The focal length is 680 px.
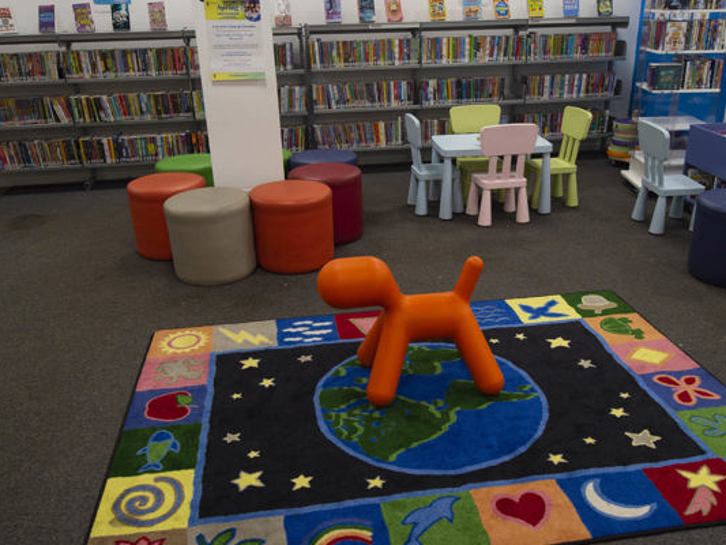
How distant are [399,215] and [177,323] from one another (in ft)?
7.55

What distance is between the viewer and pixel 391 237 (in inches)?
204

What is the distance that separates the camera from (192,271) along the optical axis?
442 centimetres

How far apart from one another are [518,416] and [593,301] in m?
1.34

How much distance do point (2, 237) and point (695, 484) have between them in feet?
17.1

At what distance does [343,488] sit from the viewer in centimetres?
259

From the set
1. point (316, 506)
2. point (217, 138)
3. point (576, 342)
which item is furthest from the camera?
point (217, 138)

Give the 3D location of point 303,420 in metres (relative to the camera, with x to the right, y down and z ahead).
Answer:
(-0.26, 0.66, 3.01)

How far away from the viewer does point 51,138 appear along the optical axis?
683cm

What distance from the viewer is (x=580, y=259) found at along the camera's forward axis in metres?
4.67

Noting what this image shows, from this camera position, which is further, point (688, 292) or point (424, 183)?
point (424, 183)

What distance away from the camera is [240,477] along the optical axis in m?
2.69

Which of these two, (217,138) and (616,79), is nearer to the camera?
(217,138)

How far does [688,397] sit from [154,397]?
8.20ft

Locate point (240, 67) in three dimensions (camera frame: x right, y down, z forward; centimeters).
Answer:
(-81, -136, 454)

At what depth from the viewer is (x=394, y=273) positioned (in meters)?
4.53

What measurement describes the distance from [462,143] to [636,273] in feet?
5.89

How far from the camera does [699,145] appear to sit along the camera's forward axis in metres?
5.06

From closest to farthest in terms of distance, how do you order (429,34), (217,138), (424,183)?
1. (217,138)
2. (424,183)
3. (429,34)

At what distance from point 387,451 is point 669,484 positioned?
43.3 inches

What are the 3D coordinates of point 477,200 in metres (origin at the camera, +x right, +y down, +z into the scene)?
(0.97, -0.61, 5.68)

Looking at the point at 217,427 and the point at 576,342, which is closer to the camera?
the point at 217,427

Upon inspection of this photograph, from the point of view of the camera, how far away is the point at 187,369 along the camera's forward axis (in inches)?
137
